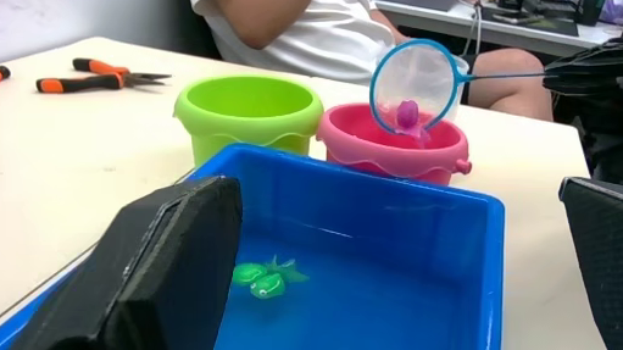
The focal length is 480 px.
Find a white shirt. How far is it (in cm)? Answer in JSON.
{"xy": [335, 42], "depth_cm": 88.5}
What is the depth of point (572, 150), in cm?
49.6
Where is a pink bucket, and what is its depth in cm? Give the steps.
Pixel: (357, 143)
Endpoints: (320, 128), (467, 158)
Size in the image = √((467 − 320)² + (158 − 128)²) = 150 px
Physical size ≈ 10.7 cm
Distance = focal length × physical size / size in the image = 480 × 10.7 / 150 = 34.2 cm
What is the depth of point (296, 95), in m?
0.416
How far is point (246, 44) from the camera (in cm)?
83.7
